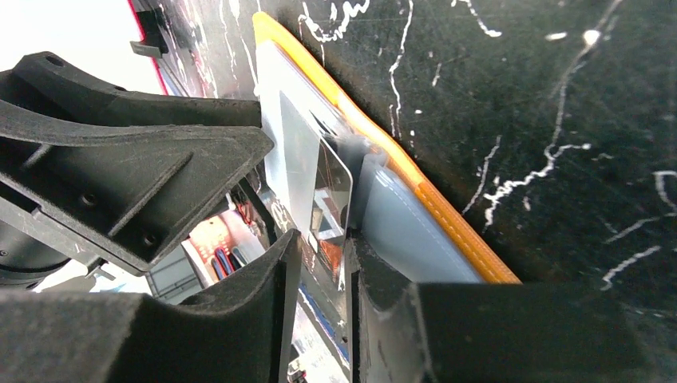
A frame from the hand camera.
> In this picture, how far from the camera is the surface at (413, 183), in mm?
105 mm, roughly.
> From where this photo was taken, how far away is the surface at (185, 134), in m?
I'd say 0.148 m.
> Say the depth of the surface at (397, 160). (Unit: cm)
Approximately 10.7 cm.
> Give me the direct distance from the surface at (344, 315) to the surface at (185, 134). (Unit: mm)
I get 170 mm.
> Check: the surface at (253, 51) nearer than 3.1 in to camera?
no
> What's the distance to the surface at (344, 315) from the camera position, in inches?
Close to 10.0 in.
